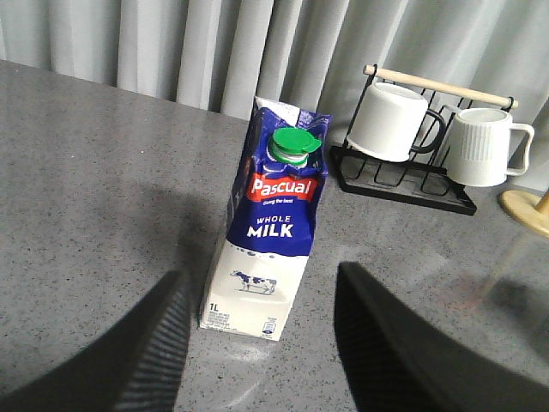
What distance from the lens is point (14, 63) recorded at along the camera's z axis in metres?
0.728

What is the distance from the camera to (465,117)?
0.623 meters

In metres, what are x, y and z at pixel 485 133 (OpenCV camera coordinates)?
(0.300, -0.076, 0.604)

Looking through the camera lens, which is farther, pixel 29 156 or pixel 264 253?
pixel 29 156

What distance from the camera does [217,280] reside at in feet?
1.133

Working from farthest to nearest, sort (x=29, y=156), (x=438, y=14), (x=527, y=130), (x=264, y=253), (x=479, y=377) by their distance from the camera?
(x=438, y=14), (x=527, y=130), (x=29, y=156), (x=264, y=253), (x=479, y=377)

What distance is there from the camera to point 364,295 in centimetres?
9.5

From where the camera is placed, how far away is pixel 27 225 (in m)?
0.431

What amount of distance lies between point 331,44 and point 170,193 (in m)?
0.395

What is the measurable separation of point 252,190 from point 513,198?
2.110 feet

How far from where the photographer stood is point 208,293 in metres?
0.359

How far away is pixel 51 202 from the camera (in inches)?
18.32

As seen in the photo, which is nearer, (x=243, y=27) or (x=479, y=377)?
(x=479, y=377)

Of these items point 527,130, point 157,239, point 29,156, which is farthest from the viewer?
point 527,130

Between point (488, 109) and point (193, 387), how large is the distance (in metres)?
0.562

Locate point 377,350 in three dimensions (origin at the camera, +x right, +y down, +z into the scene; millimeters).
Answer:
(20, 33, 84)

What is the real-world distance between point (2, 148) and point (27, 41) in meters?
0.296

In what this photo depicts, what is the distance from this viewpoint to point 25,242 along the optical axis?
411mm

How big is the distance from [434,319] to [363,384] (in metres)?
0.418

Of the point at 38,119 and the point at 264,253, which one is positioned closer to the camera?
the point at 264,253

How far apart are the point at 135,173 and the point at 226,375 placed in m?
0.302

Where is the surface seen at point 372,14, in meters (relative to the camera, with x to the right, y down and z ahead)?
(0.161, -0.285, 0.698)

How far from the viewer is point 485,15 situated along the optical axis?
67.9 centimetres
